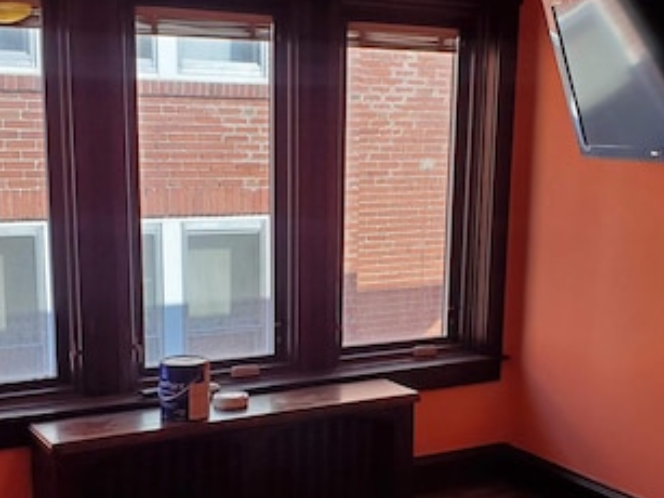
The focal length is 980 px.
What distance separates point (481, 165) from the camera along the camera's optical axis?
14.0 feet

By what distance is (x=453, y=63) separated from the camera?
4245 millimetres

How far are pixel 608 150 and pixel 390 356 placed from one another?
132 centimetres

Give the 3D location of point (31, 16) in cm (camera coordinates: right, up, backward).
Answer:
(-101, 77, -341)

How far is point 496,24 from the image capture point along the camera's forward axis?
4174mm

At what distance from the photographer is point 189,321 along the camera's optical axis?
12.4ft

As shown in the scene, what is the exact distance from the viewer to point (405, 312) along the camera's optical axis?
428cm

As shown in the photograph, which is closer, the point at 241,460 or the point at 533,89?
the point at 241,460

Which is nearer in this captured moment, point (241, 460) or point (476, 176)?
point (241, 460)

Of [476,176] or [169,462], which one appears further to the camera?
[476,176]

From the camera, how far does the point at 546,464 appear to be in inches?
166

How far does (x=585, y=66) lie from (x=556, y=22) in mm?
182

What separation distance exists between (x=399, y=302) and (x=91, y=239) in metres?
1.39

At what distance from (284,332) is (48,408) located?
975mm

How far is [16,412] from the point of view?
11.2 ft

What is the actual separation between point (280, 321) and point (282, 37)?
110 cm

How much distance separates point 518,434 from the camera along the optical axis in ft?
14.5

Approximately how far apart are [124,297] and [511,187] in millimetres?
1751

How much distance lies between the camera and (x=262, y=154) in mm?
3848

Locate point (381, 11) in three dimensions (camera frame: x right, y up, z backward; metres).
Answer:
(0.20, 0.94, -3.99)

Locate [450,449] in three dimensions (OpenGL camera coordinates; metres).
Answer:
(0.53, -0.90, -4.31)
